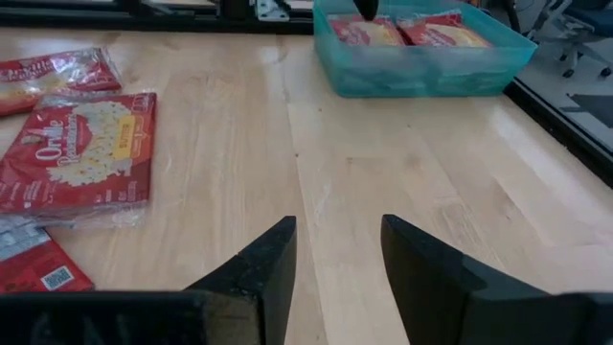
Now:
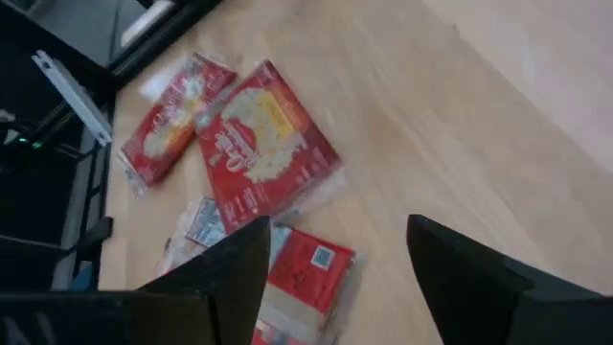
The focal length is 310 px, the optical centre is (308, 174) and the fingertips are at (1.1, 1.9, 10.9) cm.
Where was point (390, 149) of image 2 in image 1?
[193, 215]
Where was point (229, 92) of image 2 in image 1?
[99, 95]
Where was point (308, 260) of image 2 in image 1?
[41, 275]
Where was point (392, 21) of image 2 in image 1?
[264, 127]
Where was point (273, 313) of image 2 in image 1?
out of view
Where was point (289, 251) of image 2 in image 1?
[28, 258]
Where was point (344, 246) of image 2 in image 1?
[88, 276]
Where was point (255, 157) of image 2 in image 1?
[73, 159]
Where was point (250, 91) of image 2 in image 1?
[118, 106]
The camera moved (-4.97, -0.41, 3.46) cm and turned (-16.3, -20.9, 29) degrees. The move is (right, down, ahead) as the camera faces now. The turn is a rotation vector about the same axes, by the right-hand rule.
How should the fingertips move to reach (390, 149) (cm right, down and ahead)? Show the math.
Match in image 1: (193, 215)
Lens distortion: small
Corrected for the turn = (193, 215) rotated by (16.3, 20.9, -29) degrees = (318, 149)
Disparity in x = 318 - 390 = -72 px
Pixels from centre = 318 - 308 = 10 px
Depth = (focal length × move right - pixels from centre × move ahead) / disparity = (310 × (-4.97) - 10 × 3.46) / (-72) = (-1540.7 - 34.6) / (-72) = -1575.3 / (-72) = 21.9 cm
Right of the camera = (x - centre x) × depth / focal length = (390 - 308) × 21.9 / 310 = 5.8 cm
Down from the camera = (y - centre y) × depth / focal length = (149 - 174) × 21.9 / 310 = -1.8 cm
From the fingertips = (right, down, depth) - fingertips = (5.8, -1.8, 21.9) - (1.1, 1.9, 10.9) = (4.7, -3.7, 11.0) cm
Between the fingers? no
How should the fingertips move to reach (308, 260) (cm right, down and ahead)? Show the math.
Match in image 1: (41, 275)
Lens distortion: small
Corrected for the turn = (41, 275) rotated by (16.3, 20.9, -29) degrees = (245, 241)
Disparity in x = 245 - 308 = -63 px
Pixels from centre = 245 - 308 = -63 px
Depth = (focal length × move right - pixels from centre × move ahead) / disparity = (310 × (-4.97) - (-63) × 3.46) / (-63) = (-1540.7 - (-217.98)) / (-63) = -1322.72 / (-63) = 21.0 cm
Right of the camera = (x - centre x) × depth / focal length = (308 - 308) × 21.0 / 310 = 0.0 cm
Down from the camera = (y - centre y) × depth / focal length = (260 - 174) × 21.0 / 310 = 5.8 cm
From the fingertips = (right, down, depth) - fingertips = (0.0, 5.8, 21.0) - (1.1, 1.9, 10.9) = (-1.1, 3.9, 10.1) cm
Between the fingers? no
